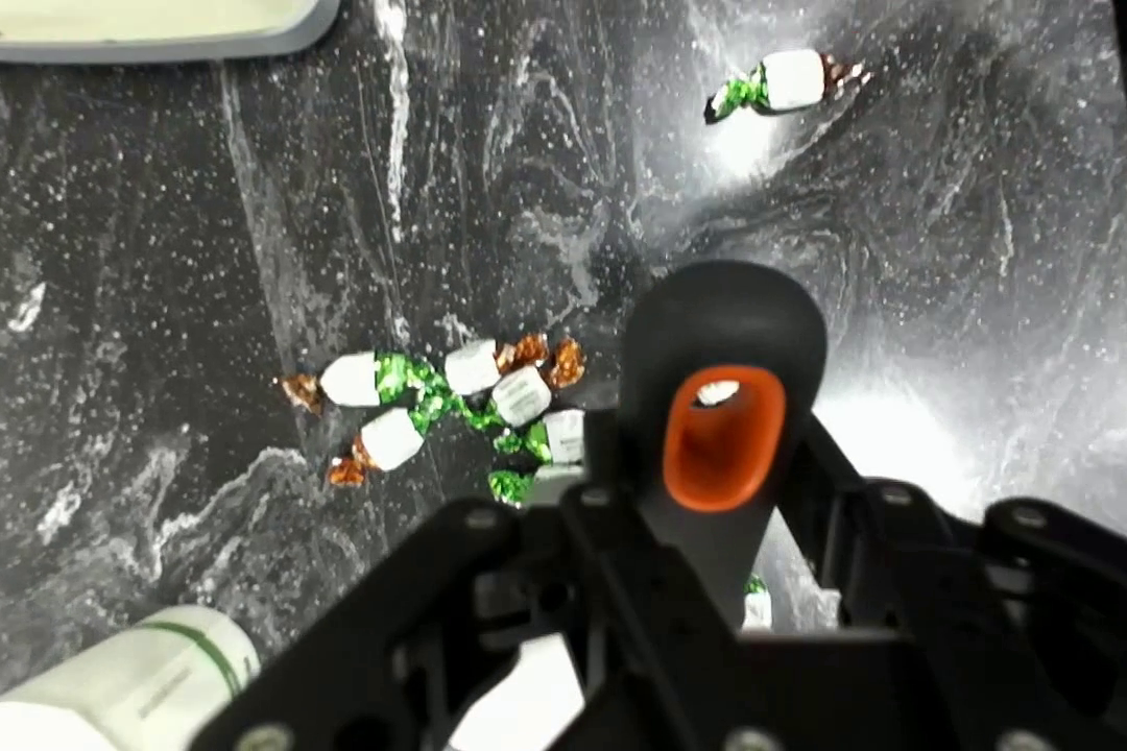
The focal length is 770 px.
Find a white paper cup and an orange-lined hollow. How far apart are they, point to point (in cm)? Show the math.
White paper cup: at (130, 695), depth ≈ 26.1 cm
Orange-lined hollow: at (720, 444), depth ≈ 15.3 cm
Difference across the image ≈ 20.1 cm
Depth difference = 26.1 - 15.3 = 10.8 cm
Distance = √(difference across the image² + depth difference²) = √(20.1² + 10.8²) = 22.8 cm
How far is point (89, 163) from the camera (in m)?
0.32
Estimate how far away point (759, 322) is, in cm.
13.2
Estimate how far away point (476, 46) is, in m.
0.31
